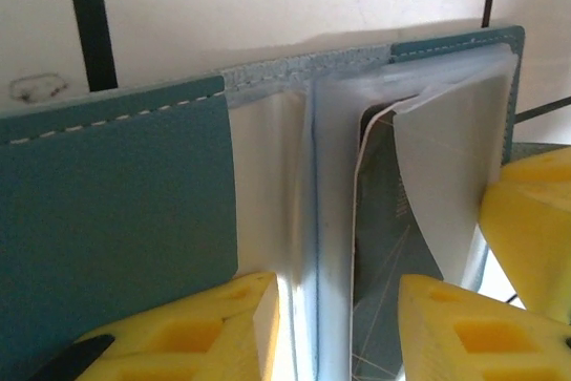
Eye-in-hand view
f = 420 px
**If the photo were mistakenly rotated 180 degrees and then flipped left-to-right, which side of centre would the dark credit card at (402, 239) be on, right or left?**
Right

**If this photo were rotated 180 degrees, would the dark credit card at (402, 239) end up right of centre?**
No

